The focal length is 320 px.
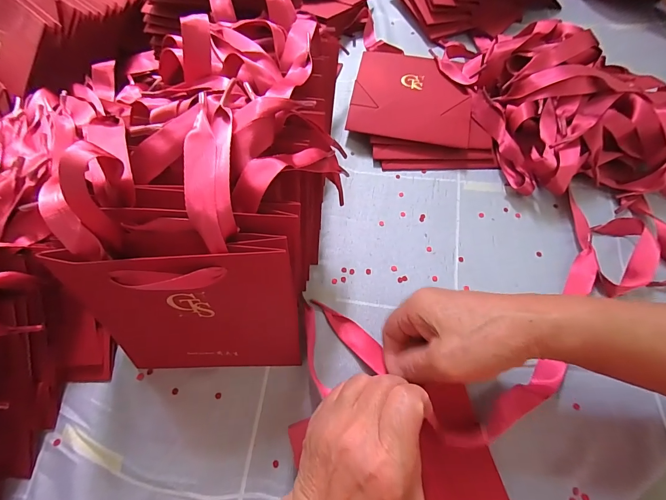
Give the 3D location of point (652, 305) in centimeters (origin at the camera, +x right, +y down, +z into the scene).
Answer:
(18.1, 3.1, 18.4)

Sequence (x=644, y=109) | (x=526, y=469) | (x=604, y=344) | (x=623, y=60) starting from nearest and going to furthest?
(x=604, y=344) < (x=526, y=469) < (x=644, y=109) < (x=623, y=60)

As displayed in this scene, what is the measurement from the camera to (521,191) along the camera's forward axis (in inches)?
13.98

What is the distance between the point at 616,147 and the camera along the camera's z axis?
35.0 centimetres

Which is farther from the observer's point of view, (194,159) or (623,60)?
(623,60)

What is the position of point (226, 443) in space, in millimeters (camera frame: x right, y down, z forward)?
(-83, 151, 253)

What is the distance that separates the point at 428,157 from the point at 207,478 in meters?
0.37

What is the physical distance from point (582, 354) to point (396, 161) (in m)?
0.26

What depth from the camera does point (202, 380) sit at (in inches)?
10.73

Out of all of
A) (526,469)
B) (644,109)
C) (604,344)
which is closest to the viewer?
(604,344)

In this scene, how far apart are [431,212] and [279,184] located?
19.5 centimetres

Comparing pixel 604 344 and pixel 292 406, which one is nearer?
pixel 604 344

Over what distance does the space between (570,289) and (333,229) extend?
0.761ft

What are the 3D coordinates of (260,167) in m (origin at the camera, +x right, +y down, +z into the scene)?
(-0.043, -0.049, 0.191)

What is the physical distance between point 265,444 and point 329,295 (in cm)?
13.0

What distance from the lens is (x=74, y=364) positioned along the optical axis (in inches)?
10.45

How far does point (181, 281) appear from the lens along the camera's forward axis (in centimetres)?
18.0

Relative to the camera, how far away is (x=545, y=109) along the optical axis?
0.35m

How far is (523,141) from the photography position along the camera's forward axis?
1.172 ft

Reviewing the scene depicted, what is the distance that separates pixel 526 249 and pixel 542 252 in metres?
0.01

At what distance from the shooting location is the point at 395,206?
0.35m

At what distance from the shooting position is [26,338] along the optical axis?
23.2cm

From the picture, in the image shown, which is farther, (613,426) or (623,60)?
(623,60)
